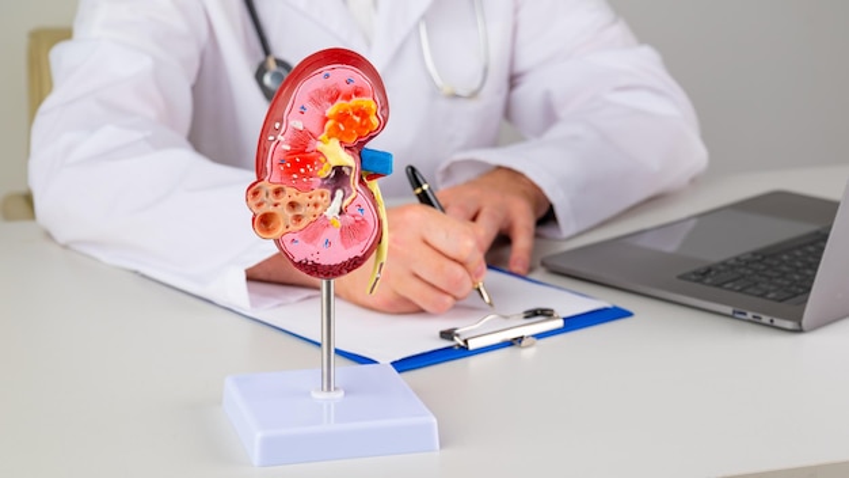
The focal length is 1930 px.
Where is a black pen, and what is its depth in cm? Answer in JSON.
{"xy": [434, 203], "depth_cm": 149.1}
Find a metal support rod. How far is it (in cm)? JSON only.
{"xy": [327, 336], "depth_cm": 117.6}
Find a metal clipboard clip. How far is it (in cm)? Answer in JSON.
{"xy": [507, 333], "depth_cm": 133.4}
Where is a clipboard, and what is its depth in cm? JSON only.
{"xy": [427, 327], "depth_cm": 136.5}
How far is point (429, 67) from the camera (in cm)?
185.1
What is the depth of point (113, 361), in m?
1.293
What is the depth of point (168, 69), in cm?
167.9
